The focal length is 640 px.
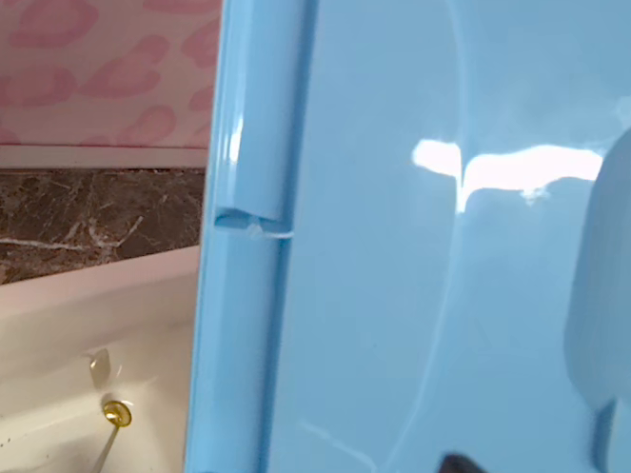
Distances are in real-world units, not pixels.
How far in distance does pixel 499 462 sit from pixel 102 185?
1.292ft

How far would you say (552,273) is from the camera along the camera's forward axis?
19.1 cm

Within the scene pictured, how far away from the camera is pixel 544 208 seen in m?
0.185

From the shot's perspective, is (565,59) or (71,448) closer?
(565,59)

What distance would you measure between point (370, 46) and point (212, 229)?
0.059m

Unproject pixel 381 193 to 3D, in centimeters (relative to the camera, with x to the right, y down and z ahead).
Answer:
(1.5, -1.1, 17.8)

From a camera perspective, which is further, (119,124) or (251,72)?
(119,124)

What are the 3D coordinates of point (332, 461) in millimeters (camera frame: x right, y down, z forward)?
(2, 57, 200)

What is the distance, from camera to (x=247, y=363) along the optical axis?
0.186 m

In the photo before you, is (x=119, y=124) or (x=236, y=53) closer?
(x=236, y=53)

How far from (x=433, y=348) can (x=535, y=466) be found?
0.133 ft

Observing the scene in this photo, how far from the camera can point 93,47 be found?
44.2cm

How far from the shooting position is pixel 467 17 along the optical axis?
0.167 meters

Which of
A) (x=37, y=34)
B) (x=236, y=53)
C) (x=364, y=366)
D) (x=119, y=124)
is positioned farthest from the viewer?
(x=119, y=124)

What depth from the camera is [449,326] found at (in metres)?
0.193

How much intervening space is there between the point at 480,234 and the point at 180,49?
37.0 cm

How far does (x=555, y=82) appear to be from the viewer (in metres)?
0.175

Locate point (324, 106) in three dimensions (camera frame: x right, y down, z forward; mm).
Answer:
(1, -31, 168)

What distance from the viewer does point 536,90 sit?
175 mm

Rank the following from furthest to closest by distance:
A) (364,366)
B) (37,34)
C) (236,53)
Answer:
(37,34)
(364,366)
(236,53)

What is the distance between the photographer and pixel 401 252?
0.184 meters

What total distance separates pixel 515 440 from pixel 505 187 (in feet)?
0.216
